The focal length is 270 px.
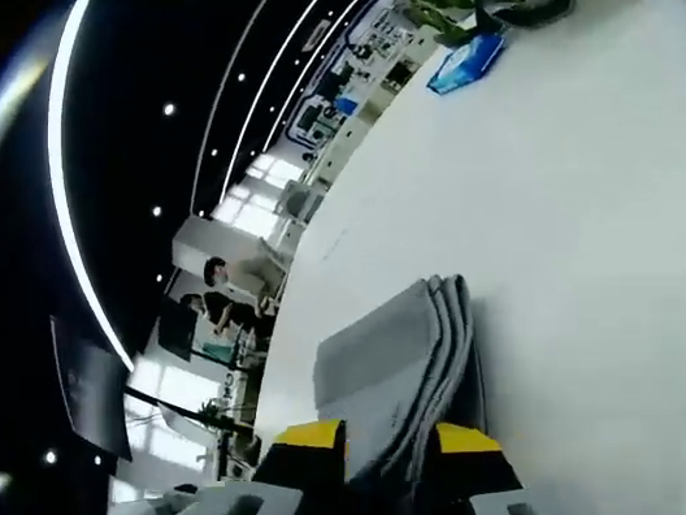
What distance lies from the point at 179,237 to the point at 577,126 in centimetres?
443.8

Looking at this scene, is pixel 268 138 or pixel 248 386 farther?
pixel 268 138

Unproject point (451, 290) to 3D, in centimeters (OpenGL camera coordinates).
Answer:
(6.5, -1.9, -15.4)

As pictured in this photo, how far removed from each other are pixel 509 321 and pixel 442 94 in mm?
501

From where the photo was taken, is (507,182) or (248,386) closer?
(507,182)

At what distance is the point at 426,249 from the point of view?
0.906ft

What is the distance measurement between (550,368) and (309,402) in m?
0.379

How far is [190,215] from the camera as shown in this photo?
4.158 meters

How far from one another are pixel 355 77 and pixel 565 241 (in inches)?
132.79

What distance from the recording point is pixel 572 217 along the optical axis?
12.6 cm

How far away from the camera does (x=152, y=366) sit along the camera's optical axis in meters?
2.968

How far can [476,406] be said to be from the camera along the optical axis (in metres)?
0.117

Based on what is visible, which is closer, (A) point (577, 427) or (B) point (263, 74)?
(A) point (577, 427)

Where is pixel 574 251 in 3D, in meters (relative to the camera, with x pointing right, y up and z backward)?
(0.133, 0.008, -0.117)

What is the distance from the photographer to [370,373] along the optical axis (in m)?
0.163

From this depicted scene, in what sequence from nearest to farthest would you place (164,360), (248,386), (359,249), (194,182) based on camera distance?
(359,249) < (248,386) < (164,360) < (194,182)

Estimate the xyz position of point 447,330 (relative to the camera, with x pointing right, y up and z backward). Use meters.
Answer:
(0.057, -0.040, -0.139)

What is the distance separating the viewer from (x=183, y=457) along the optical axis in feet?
7.854

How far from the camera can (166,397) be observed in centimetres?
280.1

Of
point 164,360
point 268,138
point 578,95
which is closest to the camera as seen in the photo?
point 578,95

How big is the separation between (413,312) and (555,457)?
120 mm

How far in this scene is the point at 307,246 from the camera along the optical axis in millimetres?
1143

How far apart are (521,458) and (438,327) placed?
0.297 feet
